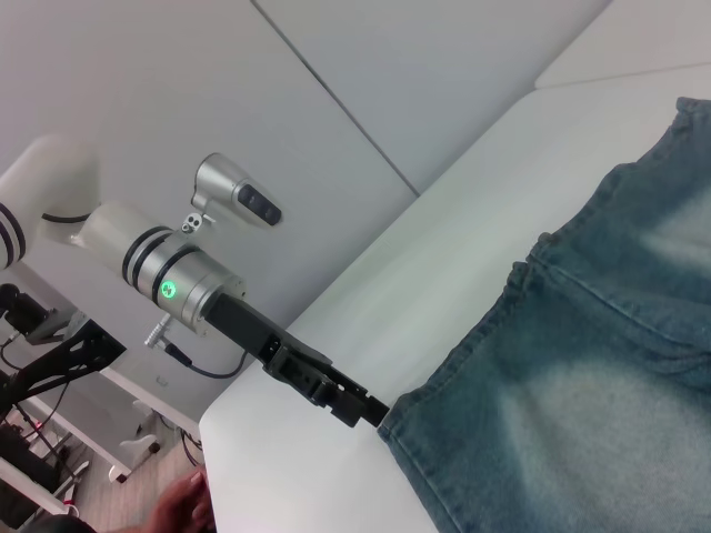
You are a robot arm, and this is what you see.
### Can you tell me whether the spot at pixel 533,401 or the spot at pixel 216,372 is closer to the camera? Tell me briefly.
The closer one is the spot at pixel 533,401.

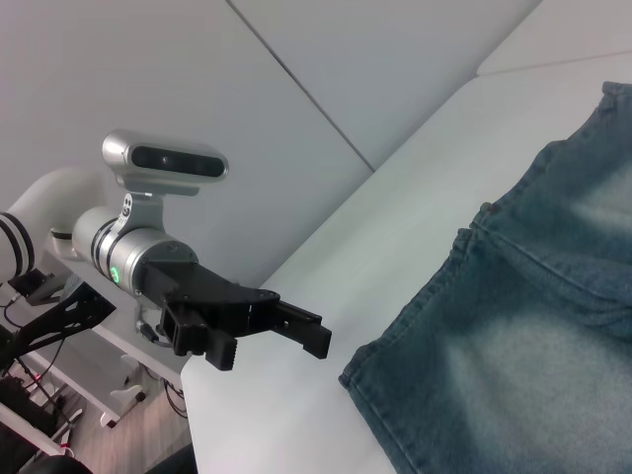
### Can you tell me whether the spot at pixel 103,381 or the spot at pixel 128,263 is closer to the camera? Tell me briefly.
The closer one is the spot at pixel 128,263.

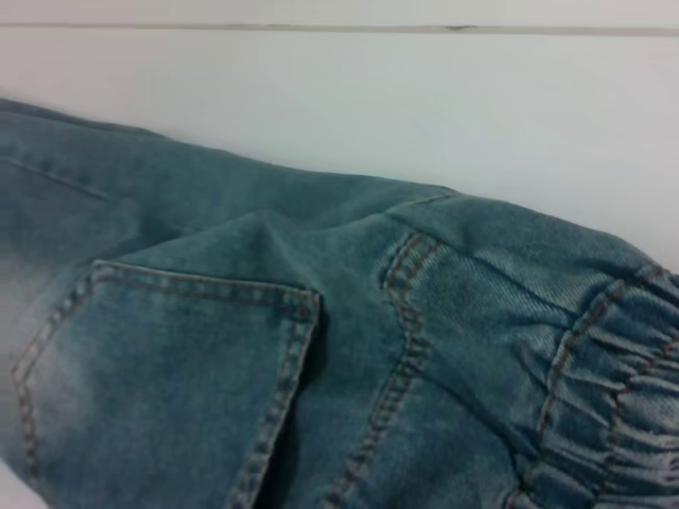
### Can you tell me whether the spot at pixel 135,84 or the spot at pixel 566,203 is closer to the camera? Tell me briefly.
The closer one is the spot at pixel 566,203.

